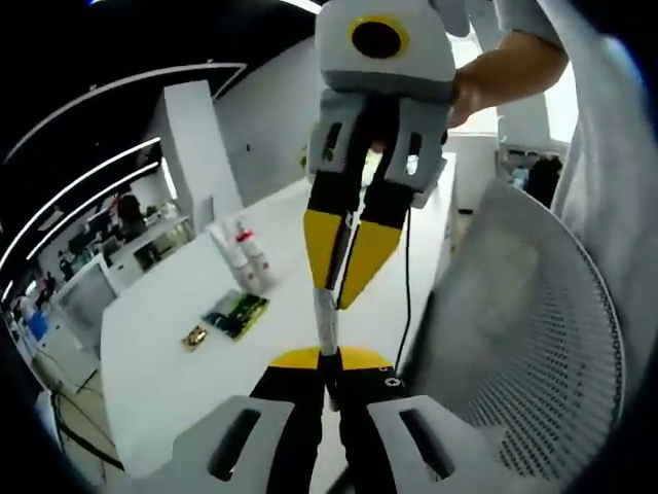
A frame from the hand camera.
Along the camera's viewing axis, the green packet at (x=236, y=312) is 416 millimetres out.
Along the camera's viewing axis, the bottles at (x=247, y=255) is 445 millimetres out.
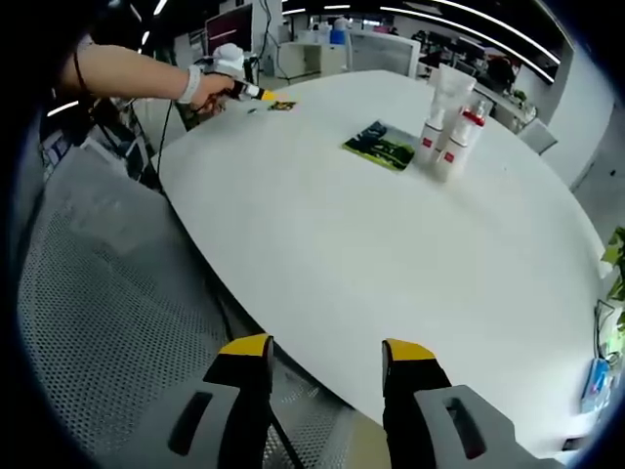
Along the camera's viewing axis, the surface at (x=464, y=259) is 225 millimetres out.
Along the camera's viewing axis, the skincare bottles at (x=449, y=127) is 231 millimetres out.
